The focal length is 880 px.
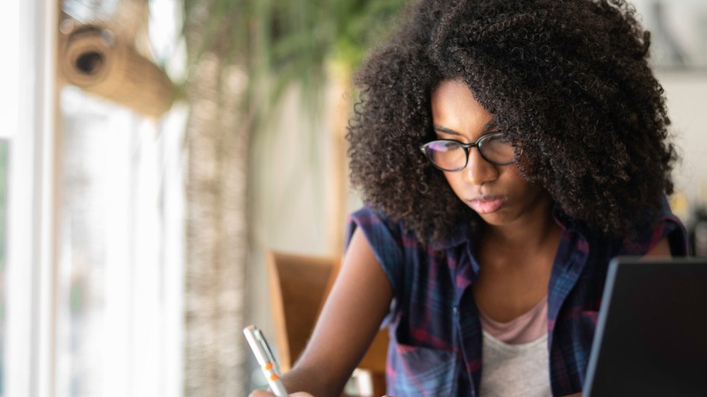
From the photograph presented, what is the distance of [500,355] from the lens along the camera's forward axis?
1246mm

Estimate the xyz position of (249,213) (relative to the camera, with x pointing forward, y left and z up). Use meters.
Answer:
(2.93, 0.34, -0.05)

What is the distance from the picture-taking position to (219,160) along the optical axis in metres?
2.56

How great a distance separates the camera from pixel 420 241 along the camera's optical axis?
1276mm

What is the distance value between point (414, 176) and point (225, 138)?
4.76ft

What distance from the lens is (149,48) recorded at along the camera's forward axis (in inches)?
81.4

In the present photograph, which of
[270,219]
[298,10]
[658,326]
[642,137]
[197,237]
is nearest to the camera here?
[658,326]

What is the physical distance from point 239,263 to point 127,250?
1.84ft

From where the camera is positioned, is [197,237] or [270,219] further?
[270,219]

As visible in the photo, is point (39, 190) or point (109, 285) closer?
point (39, 190)

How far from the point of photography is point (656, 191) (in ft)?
3.97

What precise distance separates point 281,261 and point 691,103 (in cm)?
212

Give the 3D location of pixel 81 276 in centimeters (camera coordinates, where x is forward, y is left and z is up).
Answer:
(201, 62, -18)

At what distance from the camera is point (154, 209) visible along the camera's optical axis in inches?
93.8

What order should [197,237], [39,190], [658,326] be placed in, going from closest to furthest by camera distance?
1. [658,326]
2. [39,190]
3. [197,237]

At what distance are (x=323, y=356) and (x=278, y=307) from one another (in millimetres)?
311

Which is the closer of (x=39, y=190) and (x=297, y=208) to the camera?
(x=39, y=190)

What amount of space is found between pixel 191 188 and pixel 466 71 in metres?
1.43

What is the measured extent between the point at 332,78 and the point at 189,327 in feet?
2.52

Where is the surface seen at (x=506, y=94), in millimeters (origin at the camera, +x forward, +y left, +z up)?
(1066, -185, 126)

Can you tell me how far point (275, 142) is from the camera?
3.06m

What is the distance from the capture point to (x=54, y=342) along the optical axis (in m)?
1.65

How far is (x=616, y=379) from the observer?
0.67 m
